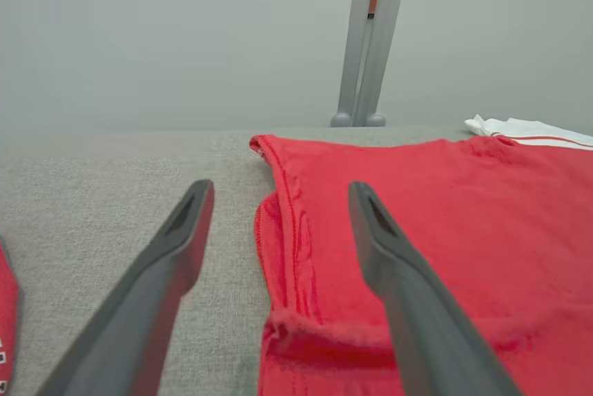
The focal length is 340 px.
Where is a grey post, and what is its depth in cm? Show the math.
Pixel: (371, 32)
Edges: (348, 27), (393, 34)
Span in pixels = sqrt((393 - 348)^2 + (34 - 27)^2) = 46 px
Physical span: about 7.9 cm
Depth = focal length * physical span / span in pixels = 340 * 7.9 / 46 = 58.4 cm
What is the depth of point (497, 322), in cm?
16.8
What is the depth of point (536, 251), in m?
0.21
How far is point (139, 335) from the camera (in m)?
0.06
